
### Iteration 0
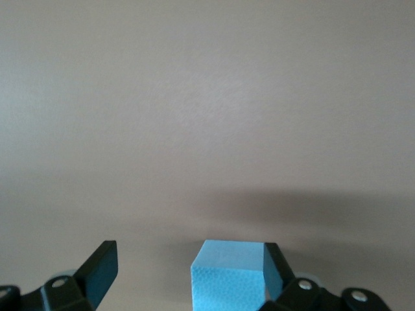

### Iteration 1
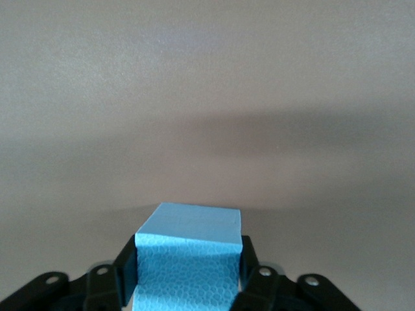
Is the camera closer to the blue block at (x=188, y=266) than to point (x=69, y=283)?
no
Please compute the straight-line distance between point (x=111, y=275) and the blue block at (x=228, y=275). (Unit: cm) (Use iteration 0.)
9.4
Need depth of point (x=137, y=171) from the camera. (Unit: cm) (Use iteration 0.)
27.2
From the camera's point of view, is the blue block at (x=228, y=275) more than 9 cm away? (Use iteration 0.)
yes
